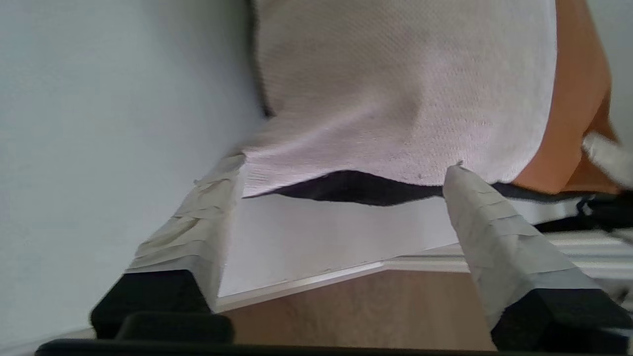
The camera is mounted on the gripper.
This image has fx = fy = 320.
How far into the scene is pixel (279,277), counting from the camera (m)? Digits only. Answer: 0.223
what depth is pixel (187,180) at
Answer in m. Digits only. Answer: 0.193
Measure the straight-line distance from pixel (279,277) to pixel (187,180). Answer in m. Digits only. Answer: 0.090
